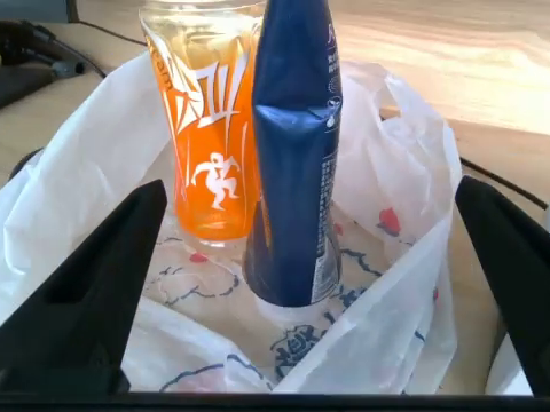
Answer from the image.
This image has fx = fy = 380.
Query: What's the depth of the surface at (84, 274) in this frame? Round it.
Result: 8 cm
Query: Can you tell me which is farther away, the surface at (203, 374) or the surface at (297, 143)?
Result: the surface at (203, 374)
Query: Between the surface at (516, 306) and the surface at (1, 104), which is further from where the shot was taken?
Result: the surface at (1, 104)
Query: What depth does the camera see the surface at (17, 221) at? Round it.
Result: 21 cm
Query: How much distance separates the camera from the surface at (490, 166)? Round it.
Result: 38 cm
